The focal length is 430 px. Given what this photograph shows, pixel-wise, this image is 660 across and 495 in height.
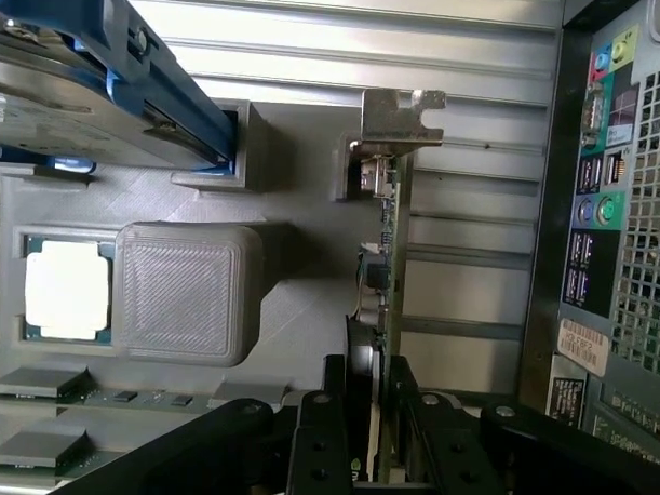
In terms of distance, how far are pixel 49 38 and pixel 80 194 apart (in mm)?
169

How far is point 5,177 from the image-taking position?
0.224 meters

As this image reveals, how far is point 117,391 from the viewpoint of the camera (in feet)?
0.742

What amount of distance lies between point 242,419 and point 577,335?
0.167 metres

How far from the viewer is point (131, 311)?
8.4cm

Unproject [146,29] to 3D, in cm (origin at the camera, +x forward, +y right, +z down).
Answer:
(9.9, -4.3, -5.1)

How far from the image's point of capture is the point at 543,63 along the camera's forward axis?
8.80 inches

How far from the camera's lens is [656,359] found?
148 millimetres

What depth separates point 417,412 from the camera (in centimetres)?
10.1

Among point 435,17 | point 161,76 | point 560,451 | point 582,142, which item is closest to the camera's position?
point 560,451

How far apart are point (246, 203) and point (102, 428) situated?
14.5 cm

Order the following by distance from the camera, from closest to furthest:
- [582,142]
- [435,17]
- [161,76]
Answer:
[161,76] → [582,142] → [435,17]

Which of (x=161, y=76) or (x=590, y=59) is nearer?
(x=161, y=76)

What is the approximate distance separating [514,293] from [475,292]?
21 mm

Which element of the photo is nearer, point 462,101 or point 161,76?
point 161,76

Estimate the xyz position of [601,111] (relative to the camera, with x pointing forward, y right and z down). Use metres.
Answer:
(0.191, 0.123, -0.062)

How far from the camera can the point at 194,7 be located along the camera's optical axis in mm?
226

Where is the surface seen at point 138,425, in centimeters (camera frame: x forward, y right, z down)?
(22.5, -10.2, 9.5)

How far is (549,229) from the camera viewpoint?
21.0 cm

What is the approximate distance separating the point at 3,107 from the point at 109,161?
0.306 ft

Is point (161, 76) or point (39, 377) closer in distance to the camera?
point (161, 76)

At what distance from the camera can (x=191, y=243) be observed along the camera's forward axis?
8.3cm

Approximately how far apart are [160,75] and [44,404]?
18.2 cm
